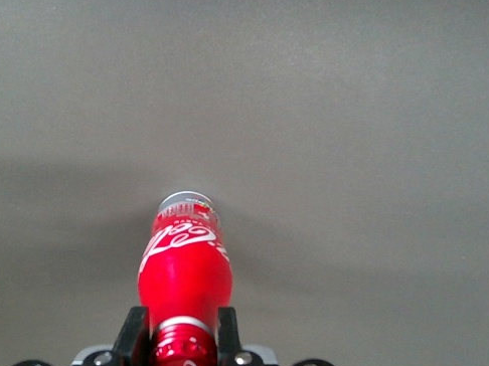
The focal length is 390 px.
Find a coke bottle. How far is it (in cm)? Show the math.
Position in the image: (184, 285)
Edges: (141, 301), (228, 301)
Apparent span = 228 - 141 = 87 px
Physical span ≈ 3.8 cm
Depth = focal length * physical span / apparent span = 390 * 3.8 / 87 = 17.0 cm
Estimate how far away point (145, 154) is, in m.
0.295
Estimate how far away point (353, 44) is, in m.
0.282
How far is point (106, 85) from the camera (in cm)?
28.2
